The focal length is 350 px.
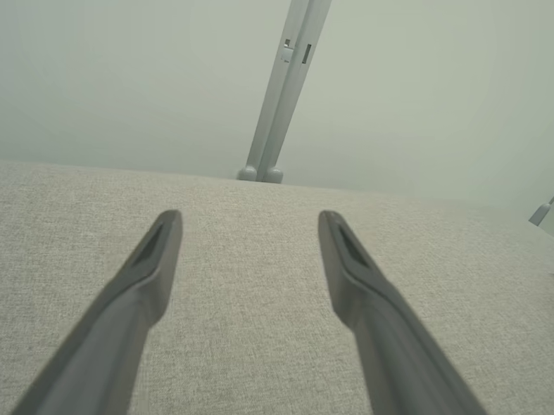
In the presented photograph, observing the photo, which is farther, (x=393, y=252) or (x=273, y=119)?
(x=273, y=119)

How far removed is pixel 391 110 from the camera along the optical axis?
2.598 ft

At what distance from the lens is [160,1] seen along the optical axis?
0.52m

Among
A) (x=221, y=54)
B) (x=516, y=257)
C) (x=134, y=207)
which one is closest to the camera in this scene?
(x=134, y=207)

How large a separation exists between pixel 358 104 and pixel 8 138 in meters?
0.68

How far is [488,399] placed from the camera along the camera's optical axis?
24.8 centimetres

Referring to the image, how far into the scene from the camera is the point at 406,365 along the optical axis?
0.06 meters

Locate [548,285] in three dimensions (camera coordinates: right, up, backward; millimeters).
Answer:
(309, -89, -419)

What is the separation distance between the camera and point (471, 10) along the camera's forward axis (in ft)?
2.35

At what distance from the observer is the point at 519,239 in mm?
524

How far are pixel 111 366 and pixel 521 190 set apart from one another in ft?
4.36

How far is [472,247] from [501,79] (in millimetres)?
609

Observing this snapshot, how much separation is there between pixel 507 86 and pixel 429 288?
0.76 metres

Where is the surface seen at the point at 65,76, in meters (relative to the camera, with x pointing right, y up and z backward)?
(-0.349, 0.218, -0.528)

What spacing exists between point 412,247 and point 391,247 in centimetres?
3.0

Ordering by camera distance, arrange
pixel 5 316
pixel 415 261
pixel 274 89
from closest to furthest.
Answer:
pixel 5 316 < pixel 415 261 < pixel 274 89

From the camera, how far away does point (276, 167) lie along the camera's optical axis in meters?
0.78

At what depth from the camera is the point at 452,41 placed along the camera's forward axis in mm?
742

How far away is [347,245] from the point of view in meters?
0.09

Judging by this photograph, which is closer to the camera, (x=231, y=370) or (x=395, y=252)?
(x=231, y=370)

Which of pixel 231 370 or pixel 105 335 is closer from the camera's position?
pixel 105 335

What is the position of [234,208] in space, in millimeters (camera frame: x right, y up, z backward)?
(-44, -1, -354)

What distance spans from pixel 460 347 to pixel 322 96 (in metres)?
0.55
